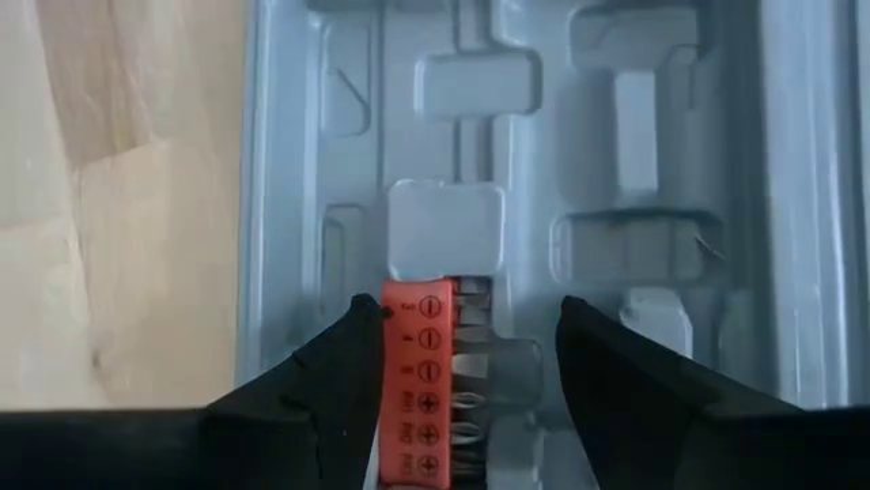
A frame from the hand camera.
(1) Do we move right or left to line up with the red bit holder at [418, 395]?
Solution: Left.
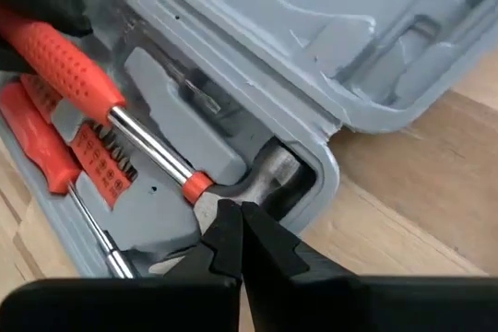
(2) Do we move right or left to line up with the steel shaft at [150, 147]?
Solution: Left.
